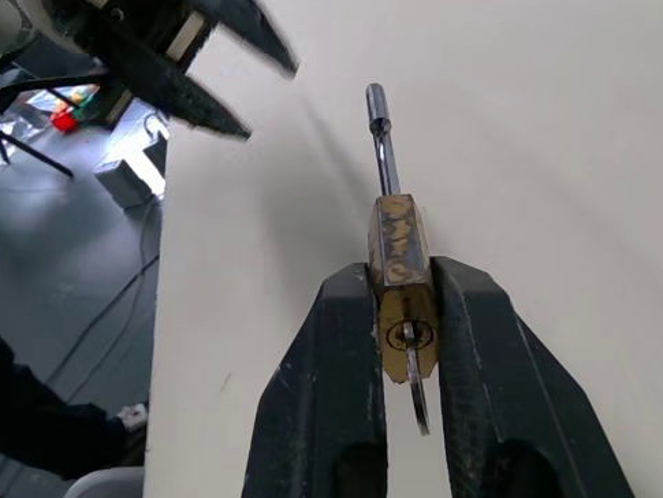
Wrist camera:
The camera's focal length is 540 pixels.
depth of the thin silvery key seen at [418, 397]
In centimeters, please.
9.3 cm.
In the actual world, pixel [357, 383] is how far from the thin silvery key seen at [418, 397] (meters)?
0.032 m.
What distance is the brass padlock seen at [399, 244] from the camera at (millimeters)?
96 mm.
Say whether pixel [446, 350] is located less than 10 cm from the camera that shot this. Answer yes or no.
Yes.
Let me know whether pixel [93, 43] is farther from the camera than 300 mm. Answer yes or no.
No.
